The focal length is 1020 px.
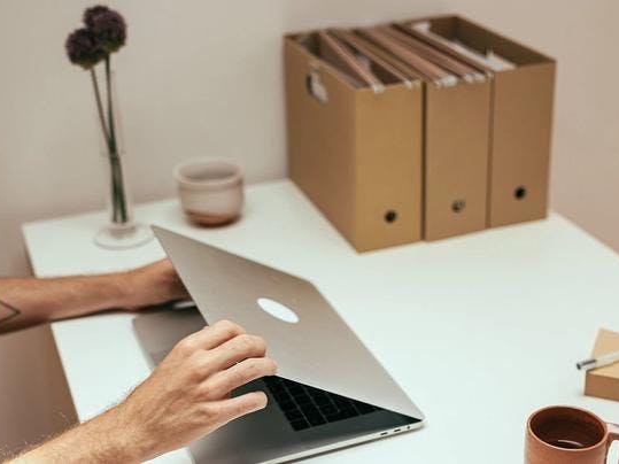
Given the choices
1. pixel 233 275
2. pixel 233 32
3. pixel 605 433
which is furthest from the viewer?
pixel 233 32

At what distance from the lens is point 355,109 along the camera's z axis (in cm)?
159

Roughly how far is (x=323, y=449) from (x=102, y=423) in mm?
256

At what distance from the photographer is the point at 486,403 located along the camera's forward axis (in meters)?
1.27

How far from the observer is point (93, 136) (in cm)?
185

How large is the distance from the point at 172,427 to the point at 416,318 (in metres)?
0.47

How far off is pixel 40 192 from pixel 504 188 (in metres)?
0.83

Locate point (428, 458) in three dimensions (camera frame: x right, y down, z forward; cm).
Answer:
(14, 26, 118)

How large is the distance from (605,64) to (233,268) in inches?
44.8

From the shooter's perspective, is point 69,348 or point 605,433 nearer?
point 605,433

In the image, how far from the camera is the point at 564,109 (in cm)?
218

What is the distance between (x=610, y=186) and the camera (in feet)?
7.54

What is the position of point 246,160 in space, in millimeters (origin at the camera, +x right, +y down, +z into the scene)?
(-122, -138, 1966)

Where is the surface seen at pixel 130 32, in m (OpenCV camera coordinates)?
(-0.32, -0.35, 1.80)

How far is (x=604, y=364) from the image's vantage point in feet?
4.18

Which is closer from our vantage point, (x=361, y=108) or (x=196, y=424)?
(x=196, y=424)

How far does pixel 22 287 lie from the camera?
5.05 ft

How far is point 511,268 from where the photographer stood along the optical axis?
5.30ft

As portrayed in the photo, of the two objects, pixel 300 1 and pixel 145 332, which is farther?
pixel 300 1

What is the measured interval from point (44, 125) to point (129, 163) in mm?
169

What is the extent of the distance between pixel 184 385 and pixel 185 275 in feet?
0.71

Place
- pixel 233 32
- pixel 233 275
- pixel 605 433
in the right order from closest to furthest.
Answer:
1. pixel 605 433
2. pixel 233 275
3. pixel 233 32

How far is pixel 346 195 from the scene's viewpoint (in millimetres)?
1692
